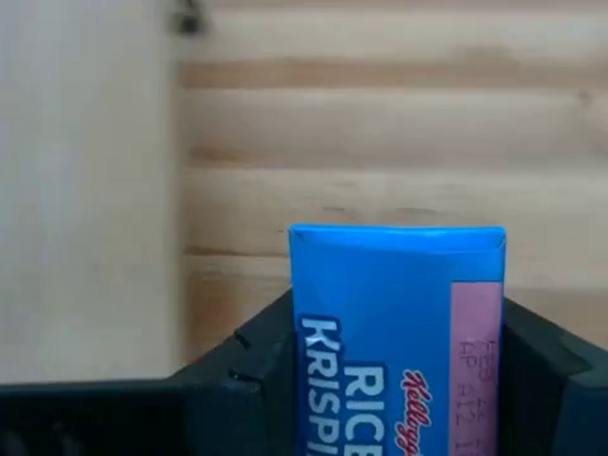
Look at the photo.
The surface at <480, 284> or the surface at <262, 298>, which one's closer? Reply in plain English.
The closer one is the surface at <480, 284>.
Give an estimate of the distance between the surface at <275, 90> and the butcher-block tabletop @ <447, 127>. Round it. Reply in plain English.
Looks like 0.10m.
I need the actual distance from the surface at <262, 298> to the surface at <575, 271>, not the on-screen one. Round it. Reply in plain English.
The distance is about 0.17m.
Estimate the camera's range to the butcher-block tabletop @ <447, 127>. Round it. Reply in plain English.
0.21m.
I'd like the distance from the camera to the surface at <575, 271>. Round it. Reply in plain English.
It's 0.20m away.
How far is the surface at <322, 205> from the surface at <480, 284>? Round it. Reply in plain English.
0.15m
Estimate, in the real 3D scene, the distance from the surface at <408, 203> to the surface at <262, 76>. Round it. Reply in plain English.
Around 0.11m.
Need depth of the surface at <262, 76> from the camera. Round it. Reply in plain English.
Maybe 0.23m.
